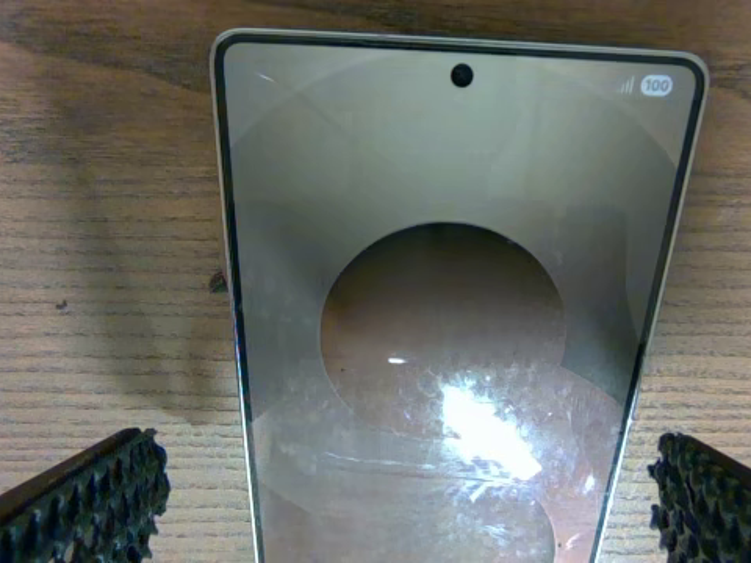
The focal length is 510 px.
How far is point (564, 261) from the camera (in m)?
0.099
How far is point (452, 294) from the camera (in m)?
0.100
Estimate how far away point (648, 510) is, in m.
0.124
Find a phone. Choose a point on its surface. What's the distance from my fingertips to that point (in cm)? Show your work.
Where the fingertips would meet: pixel (415, 462), depth ≈ 9.5 cm
Phone: pixel (456, 169), depth ≈ 9.1 cm
Ahead = object depth - fingertip depth = 9.1 - 9.5 = -0.4 cm
Right of the fingertips ≈ 0.7 cm
Down from the fingertips ≈ -5.4 cm
Total distance = √(ahead² + right² + down²) = √((-0.4)² + 0.7² + (-5.4)²) = 5.5 cm
